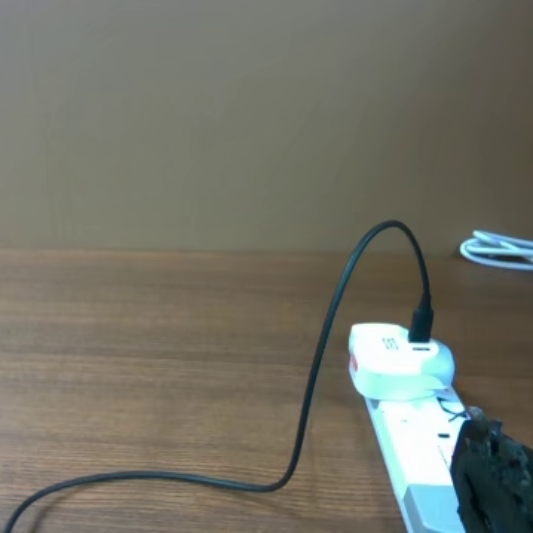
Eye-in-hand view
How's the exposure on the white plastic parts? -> Bright, close to washed out
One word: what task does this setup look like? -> Charging
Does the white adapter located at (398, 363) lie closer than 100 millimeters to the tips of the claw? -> no
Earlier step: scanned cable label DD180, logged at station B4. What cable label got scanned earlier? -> DD180
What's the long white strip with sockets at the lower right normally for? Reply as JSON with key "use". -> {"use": "supplying mains power to several devices"}
